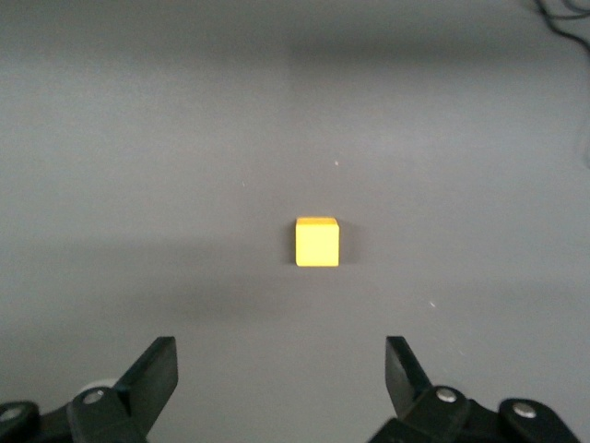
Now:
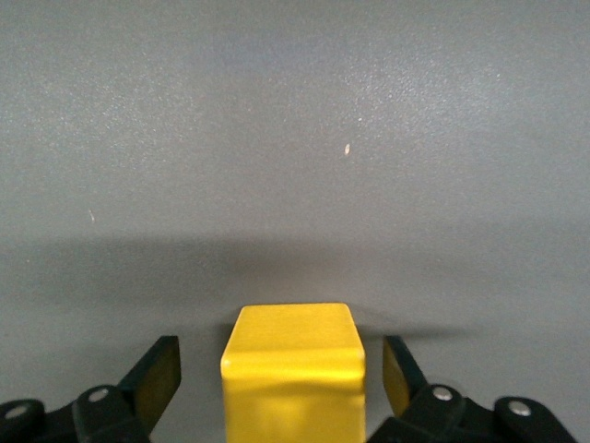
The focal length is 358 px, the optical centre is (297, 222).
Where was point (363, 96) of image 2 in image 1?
[340, 146]
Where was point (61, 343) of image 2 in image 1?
[229, 231]
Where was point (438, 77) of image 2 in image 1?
[366, 140]
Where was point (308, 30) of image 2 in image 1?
[321, 123]
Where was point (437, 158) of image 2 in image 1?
[365, 168]
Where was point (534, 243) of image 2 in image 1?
[400, 200]
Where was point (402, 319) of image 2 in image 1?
[352, 226]
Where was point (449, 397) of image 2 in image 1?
on the gripper
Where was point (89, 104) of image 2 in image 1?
[244, 147]
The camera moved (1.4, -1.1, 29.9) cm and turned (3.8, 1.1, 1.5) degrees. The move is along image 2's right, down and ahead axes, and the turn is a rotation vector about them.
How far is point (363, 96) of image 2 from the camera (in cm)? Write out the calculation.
Match in image 1: (340, 146)
Lens distortion: small
Corrected for the turn = (340, 146) rotated by (-3.8, -1.1, -1.5) degrees = (331, 170)
Shift in y = 170 - 96 = 74 px
Pixels from centre = 170 - 222 = -52 px
Depth = (focal length * move down - pixels from centre * move ahead) / shift = (358 * (-1.1) - (-52) * 29.9) / 74 = (-393.8 - (-1554.8)) / 74 = 1161 / 74 = 15.7 cm
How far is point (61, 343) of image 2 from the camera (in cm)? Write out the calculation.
Match in image 1: (229, 231)
Lens distortion: small
Corrected for the turn = (229, 231) rotated by (-3.8, -1.1, -1.5) degrees = (222, 257)
Shift in x = 222 - 61 = 161 px
Pixels from centre = 222 - 297 = -75 px
Depth = (focal length * move right - pixels from centre * move ahead) / shift = (358 * 1.4 - (-75) * 29.9) / 161 = (501.2 - (-2242.5)) / 161 = 2743.7 / 161 = 17.0 cm
